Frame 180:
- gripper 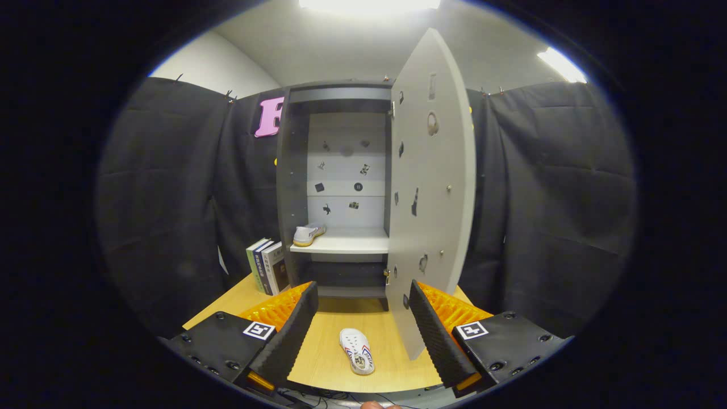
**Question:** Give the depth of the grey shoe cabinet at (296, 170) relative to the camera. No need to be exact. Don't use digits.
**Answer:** Sixty-one centimetres.

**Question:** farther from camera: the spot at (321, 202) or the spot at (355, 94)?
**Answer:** The spot at (321, 202).

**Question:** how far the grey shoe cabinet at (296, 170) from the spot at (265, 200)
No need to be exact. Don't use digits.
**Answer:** Thirty-two centimetres.

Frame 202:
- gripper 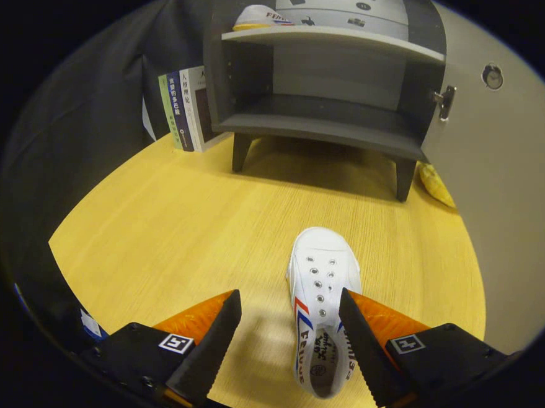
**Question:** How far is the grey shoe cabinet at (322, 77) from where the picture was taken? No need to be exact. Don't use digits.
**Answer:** Forty-three centimetres.

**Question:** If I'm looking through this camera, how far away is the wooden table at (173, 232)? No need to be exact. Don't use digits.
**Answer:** Twenty-nine centimetres.

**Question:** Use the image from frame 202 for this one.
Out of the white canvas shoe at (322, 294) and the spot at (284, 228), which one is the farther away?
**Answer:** The spot at (284, 228).

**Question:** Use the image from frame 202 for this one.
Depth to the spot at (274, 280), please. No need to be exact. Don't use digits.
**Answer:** Twenty-three centimetres.

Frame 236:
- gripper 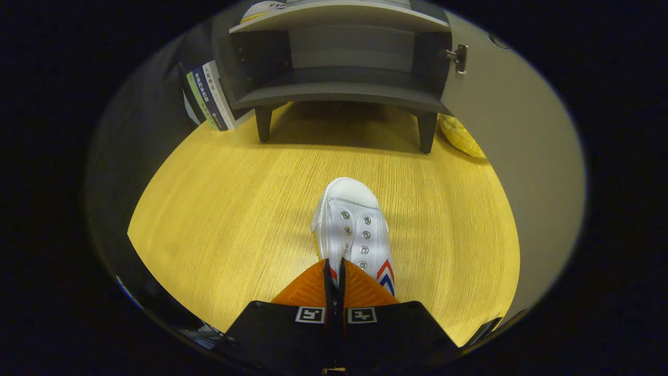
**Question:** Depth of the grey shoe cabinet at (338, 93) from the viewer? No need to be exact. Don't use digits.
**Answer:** Nineteen centimetres.

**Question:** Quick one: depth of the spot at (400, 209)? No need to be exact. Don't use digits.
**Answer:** Twenty-two centimetres.

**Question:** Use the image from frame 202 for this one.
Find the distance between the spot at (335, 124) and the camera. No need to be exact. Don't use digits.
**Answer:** Twenty-nine centimetres.

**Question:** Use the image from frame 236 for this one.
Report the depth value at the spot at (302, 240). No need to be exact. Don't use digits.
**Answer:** Twenty centimetres.

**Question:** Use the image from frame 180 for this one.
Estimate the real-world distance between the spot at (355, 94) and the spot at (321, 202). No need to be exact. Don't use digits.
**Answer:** Fifty-one centimetres.

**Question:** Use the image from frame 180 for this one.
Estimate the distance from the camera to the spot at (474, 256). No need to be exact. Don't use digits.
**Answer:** Seventy-six centimetres.

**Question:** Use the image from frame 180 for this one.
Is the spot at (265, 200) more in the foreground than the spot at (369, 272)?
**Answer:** No.

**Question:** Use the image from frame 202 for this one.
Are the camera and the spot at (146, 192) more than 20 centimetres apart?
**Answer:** Yes.

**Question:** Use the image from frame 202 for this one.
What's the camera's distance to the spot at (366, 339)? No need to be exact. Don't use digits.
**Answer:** Seven centimetres.

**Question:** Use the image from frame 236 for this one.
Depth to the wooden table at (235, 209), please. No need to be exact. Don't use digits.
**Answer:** Twenty-three centimetres.

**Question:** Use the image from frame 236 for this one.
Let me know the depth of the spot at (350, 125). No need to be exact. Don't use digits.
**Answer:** Thirty-three centimetres.

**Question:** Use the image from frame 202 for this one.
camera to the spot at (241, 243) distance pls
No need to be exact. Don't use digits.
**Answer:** Twenty-seven centimetres.

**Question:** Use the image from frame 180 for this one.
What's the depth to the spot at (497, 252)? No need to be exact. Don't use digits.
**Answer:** Seventy-six centimetres.

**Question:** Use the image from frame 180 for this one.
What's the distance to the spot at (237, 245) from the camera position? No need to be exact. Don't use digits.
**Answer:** Eighty centimetres.

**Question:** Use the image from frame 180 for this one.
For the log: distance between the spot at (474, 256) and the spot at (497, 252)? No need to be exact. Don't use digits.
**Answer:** Fifteen centimetres.

